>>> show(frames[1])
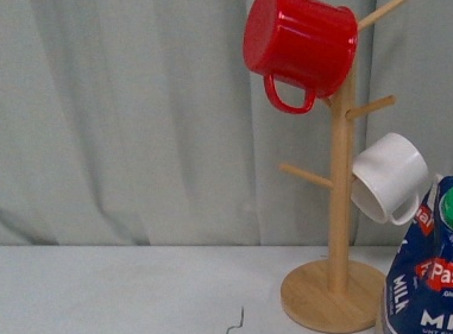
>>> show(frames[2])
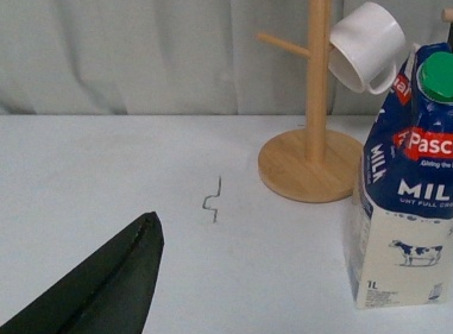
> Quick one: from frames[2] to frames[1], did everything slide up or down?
Down
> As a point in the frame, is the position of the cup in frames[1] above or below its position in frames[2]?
Below
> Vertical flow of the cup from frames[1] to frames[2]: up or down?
Up
